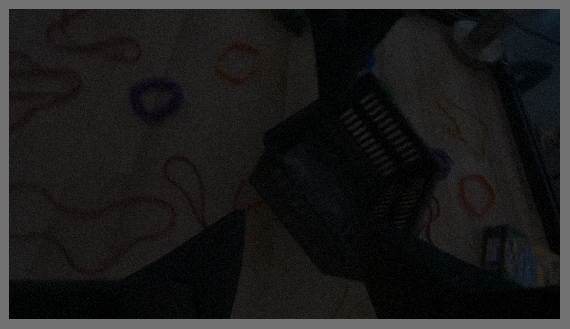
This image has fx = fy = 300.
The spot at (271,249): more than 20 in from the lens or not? No.
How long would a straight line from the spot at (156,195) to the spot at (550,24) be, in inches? Roughly 160.0 in.
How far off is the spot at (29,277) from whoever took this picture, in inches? Roughly 8.3 in.
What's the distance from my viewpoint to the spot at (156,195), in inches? Roughly 10.5 in.
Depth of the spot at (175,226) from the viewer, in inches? Roughly 10.2 in.
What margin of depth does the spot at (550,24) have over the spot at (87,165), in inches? Roughly 107.1 in.
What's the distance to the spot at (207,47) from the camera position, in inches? Roughly 14.1 in.
